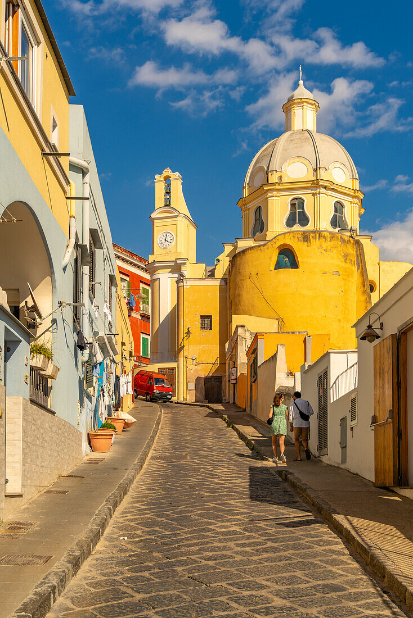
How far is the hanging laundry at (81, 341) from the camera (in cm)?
1216.4
